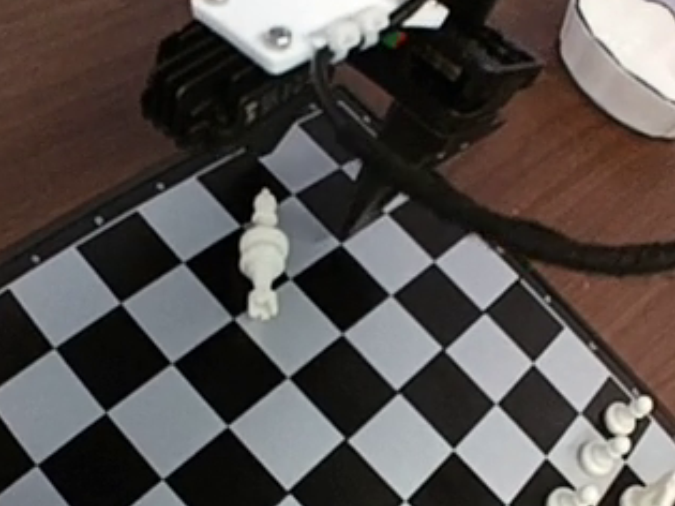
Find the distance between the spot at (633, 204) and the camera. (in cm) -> 43.0 centimeters
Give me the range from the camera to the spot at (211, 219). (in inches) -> 11.9 inches
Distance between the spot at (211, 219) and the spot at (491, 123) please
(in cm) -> 12.2 centimeters
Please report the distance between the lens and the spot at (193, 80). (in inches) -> 7.3 inches
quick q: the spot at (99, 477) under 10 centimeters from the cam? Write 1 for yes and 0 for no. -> 0
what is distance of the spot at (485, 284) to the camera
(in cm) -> 33.1 centimeters
